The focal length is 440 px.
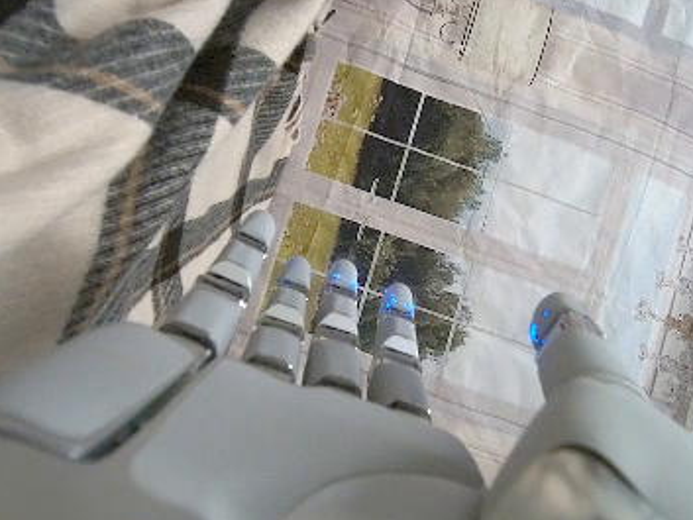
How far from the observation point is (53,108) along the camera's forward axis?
0.159 metres

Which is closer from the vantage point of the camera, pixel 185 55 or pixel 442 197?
pixel 185 55

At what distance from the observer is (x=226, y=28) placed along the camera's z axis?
0.801 ft

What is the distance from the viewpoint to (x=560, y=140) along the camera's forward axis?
605 mm

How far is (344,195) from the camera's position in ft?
1.982

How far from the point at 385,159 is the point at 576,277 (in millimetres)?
308

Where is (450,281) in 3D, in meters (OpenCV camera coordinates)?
(0.146, 0.028, 0.592)

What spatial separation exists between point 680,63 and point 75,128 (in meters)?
0.770

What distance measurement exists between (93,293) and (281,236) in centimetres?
40.8

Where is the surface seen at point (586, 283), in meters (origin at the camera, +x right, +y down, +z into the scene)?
(0.341, 0.031, 0.592)

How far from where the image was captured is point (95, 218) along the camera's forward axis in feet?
0.629

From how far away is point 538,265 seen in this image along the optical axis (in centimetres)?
59.2

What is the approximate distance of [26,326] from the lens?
18.0 cm

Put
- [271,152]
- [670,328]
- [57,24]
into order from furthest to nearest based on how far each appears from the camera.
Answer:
[670,328], [271,152], [57,24]

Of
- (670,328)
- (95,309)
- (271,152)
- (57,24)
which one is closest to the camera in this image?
(57,24)

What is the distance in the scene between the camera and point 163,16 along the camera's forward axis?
19.0cm

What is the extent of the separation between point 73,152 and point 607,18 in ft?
2.348

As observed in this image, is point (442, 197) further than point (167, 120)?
Yes

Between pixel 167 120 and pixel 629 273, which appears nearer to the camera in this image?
pixel 167 120

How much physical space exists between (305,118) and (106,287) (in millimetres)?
458

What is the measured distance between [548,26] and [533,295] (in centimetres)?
35.5

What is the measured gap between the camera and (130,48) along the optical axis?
0.177 meters

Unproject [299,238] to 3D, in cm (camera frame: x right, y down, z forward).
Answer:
(-6.1, -2.6, 59.9)
